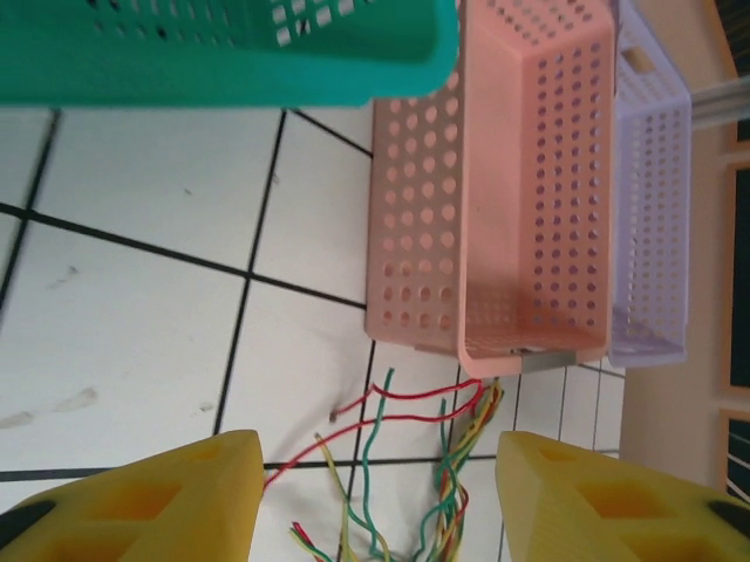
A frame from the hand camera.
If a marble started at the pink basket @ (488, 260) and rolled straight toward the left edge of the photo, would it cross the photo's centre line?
yes
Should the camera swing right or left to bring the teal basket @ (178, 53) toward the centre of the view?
left
